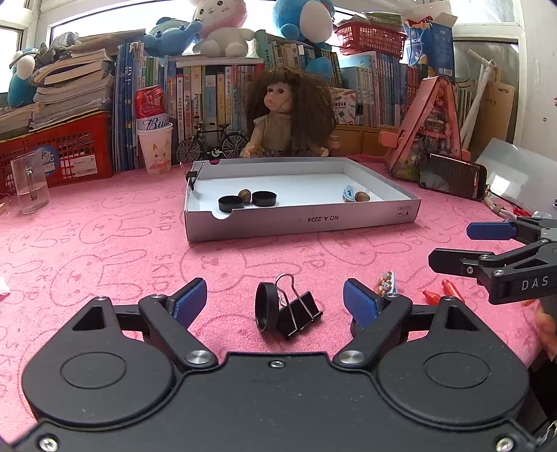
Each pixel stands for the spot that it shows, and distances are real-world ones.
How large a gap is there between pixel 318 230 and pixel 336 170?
0.256 metres

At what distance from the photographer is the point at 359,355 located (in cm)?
6.0

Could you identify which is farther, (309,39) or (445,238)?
(309,39)

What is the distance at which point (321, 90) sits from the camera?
478mm

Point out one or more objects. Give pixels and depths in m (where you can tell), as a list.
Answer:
- blue clip (348, 194): 0.392 m
- phone (453, 176): 0.450 m
- black ring cap (266, 309)
- doll (289, 115): 0.503 m
- small patterned clip (385, 283): 0.194 m
- glass mug (30, 184)

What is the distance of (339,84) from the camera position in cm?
64.1

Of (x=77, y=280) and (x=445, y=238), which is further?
(x=445, y=238)

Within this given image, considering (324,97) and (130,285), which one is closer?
(130,285)

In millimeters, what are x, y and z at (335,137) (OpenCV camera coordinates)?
(135, -192, 575)

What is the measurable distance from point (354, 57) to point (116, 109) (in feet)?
2.117

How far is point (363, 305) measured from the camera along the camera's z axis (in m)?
0.108

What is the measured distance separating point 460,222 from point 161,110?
1.864 feet

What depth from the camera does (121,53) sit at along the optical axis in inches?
15.68

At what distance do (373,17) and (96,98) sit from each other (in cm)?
68.7

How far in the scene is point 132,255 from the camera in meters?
0.233

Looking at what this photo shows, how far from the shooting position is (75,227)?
0.273m

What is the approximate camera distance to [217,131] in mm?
572

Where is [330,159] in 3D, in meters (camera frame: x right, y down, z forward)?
(0.106, -0.118, 0.501)
